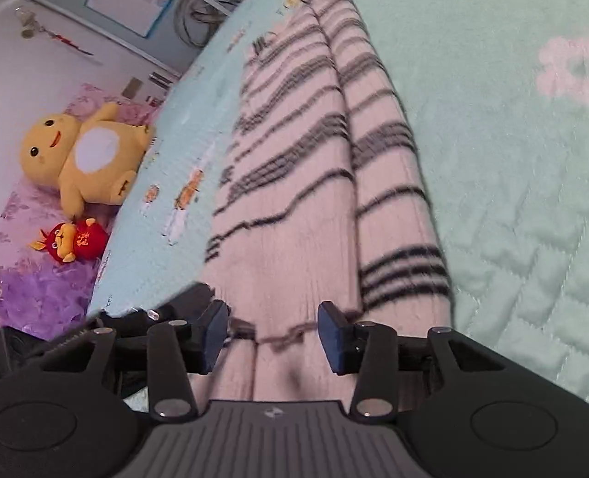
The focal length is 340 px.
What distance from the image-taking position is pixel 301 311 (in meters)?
0.185

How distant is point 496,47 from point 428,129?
0.077m

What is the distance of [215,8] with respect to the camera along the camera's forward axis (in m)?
1.961

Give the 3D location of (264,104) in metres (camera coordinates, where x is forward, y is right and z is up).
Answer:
(0.317, -0.028, 0.132)

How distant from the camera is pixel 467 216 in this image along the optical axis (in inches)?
6.05

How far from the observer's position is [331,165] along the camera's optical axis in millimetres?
203

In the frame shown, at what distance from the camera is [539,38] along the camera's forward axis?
14.0 centimetres

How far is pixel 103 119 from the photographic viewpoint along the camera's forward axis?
1335 millimetres

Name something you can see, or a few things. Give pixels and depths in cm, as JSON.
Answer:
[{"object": "quilt", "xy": [550, 157], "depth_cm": 12.4}, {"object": "red plush", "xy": [71, 241], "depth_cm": 113.1}, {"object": "yellow plush toy", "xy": [86, 157], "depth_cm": 122.1}]

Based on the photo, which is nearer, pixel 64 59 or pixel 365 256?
pixel 365 256

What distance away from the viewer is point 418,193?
16.9cm

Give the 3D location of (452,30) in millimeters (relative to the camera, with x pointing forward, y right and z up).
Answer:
(203, 121, 154)

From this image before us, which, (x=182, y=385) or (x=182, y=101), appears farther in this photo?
(x=182, y=101)

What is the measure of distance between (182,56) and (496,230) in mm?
2717

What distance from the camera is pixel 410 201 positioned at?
167 mm

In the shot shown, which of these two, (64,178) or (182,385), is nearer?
(182,385)

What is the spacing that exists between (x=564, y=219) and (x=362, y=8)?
345 mm

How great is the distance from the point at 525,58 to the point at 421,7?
0.474 feet
